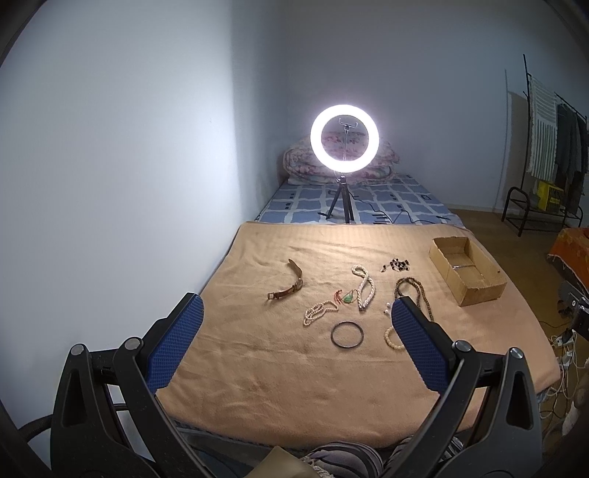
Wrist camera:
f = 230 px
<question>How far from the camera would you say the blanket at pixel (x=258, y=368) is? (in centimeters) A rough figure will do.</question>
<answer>38 centimeters.</answer>
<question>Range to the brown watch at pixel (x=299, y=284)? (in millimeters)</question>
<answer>584 millimeters.</answer>
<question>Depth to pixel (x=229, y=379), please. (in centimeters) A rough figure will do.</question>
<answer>35 centimeters.</answer>
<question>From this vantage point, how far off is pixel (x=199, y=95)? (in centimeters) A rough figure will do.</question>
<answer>51 centimeters.</answer>
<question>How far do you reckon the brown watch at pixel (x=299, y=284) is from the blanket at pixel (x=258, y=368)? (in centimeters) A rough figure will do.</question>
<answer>25 centimeters.</answer>
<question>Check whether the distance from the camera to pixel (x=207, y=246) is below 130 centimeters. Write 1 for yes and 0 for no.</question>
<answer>1</answer>
